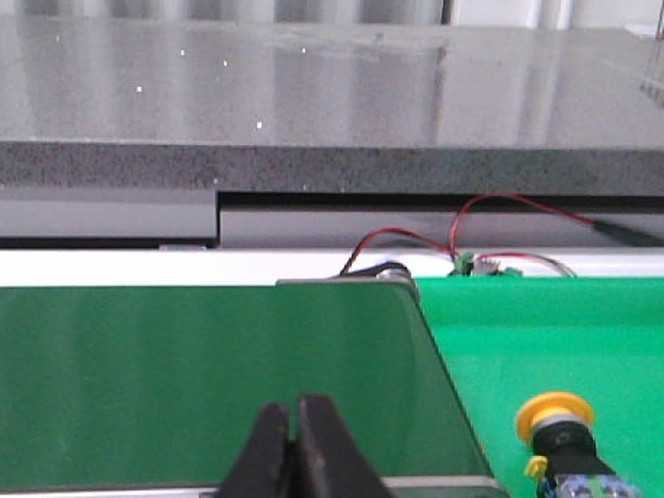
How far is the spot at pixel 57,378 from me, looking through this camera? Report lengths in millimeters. About 307 millimeters.
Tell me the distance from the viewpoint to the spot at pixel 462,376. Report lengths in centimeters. Its depth is about 44.0 centimeters.
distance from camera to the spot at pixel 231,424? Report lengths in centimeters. About 28.8 centimeters.
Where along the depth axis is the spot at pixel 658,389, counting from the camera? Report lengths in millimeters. Looks like 438 millimeters.
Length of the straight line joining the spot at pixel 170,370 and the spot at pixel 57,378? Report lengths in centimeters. The distance is about 4.9 centimeters.
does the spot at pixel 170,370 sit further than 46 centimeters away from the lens No.
